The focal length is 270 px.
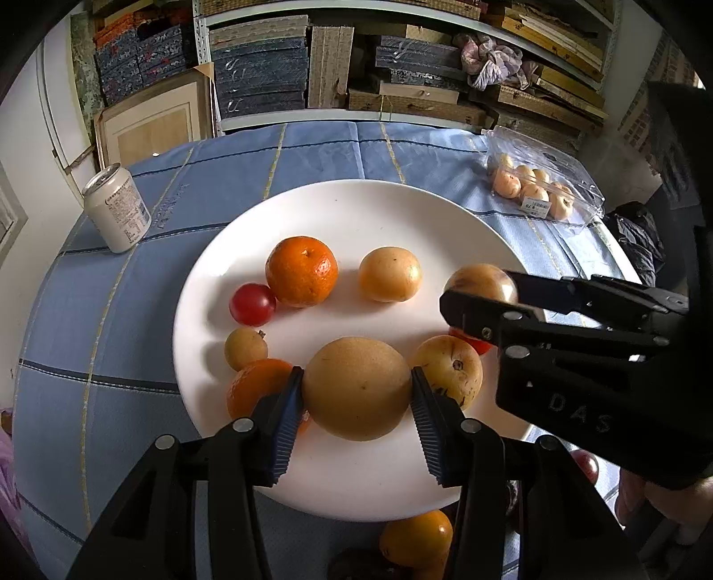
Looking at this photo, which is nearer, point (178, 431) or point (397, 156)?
point (178, 431)

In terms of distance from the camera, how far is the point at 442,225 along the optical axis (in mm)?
229

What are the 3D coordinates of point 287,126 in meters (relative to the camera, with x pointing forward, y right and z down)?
(0.363, -0.114, -0.284)

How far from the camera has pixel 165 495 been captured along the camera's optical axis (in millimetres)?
42

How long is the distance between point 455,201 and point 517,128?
3.623 ft

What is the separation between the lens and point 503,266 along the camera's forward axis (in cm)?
19.9

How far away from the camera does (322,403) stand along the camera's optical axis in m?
0.098

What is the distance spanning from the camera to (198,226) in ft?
0.797

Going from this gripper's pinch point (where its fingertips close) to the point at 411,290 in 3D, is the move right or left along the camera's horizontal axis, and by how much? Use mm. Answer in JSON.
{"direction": "right", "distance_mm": 36}

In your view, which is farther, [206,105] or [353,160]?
[206,105]

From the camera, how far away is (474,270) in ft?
0.449

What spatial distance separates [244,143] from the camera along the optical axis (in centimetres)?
34.2

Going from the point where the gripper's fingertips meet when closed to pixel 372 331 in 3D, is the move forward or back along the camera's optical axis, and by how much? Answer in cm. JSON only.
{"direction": "forward", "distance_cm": 5.7}

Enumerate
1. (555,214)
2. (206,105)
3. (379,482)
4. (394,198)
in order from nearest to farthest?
1. (379,482)
2. (394,198)
3. (555,214)
4. (206,105)

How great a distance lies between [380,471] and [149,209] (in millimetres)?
375

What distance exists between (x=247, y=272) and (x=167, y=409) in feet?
0.398

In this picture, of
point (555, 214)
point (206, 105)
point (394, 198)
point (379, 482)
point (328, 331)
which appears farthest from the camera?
point (206, 105)

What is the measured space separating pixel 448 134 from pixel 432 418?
46.4cm

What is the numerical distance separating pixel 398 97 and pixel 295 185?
3.169ft

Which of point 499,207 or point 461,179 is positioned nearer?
point 499,207

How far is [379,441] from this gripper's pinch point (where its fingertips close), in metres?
0.050

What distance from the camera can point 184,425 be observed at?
14.4cm

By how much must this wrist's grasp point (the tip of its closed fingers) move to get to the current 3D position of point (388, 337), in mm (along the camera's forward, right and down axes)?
(56, 21, -12)

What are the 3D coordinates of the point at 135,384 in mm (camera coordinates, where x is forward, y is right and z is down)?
(153, -172, 62)

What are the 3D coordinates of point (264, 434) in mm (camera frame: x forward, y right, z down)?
(73, -28, 40)

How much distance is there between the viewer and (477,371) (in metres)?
0.137

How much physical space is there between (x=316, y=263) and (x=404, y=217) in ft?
0.371
